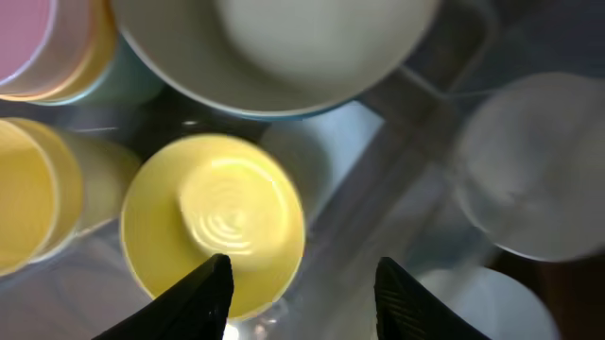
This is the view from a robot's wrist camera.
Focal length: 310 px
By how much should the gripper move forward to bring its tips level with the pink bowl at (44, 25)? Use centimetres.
around 6.0cm
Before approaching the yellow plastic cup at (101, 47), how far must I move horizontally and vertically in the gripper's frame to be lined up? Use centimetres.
left by 9.5cm, then up by 6.4cm
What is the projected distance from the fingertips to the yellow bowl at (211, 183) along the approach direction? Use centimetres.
around 12.4cm
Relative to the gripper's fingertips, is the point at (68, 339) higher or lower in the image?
lower
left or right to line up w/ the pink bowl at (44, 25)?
left
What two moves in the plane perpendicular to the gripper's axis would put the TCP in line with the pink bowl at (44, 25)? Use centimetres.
left by 10.1cm, then up by 7.3cm
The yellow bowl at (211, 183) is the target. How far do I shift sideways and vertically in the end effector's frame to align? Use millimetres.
left by 64mm, then down by 30mm
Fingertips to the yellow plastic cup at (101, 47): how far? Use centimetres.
around 14.1cm
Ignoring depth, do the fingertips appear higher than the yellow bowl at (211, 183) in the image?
no
